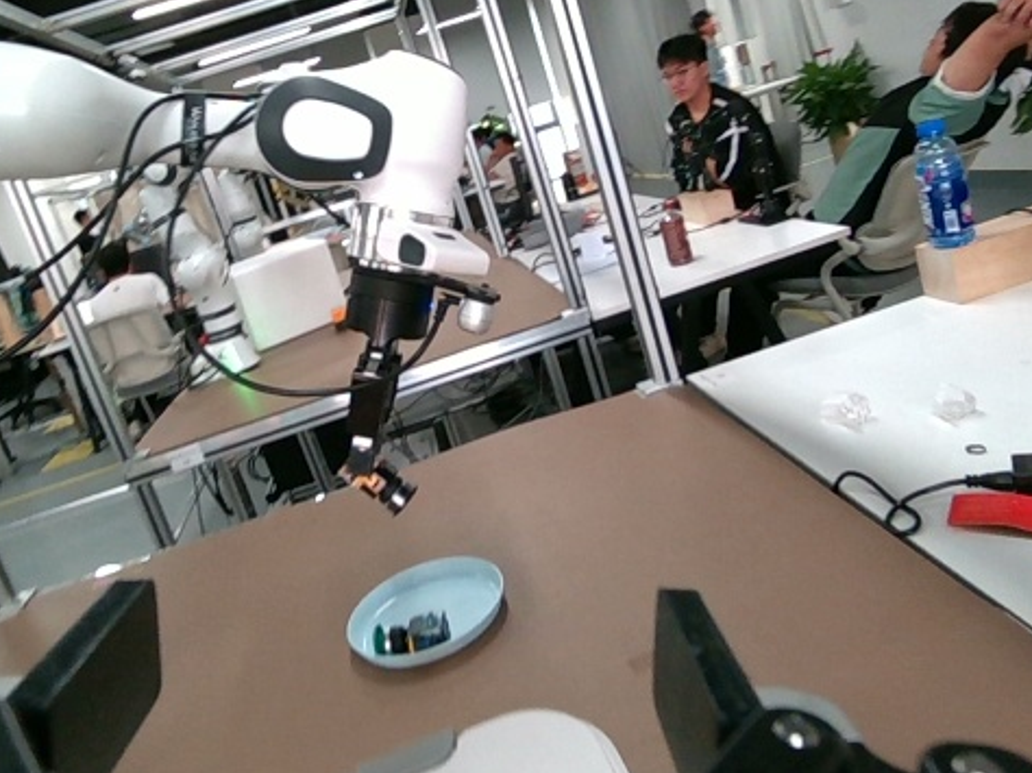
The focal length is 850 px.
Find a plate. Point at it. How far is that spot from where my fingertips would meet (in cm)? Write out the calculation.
Where the fingertips would meet: pixel (413, 604), depth ≈ 16.4 cm
Plate: pixel (460, 586), depth ≈ 98.4 cm
Ahead = object depth - fingertip depth = 98.4 - 16.4 = 82.0 cm
Right of the fingertips ≈ 0.1 cm
Down from the fingertips ≈ 27.9 cm
Distance = √(ahead² + right² + down²) = √(82.0² + 0.1² + 27.9²) = 86.6 cm
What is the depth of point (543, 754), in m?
0.486
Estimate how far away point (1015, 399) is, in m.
1.049
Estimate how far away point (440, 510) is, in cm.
122.3
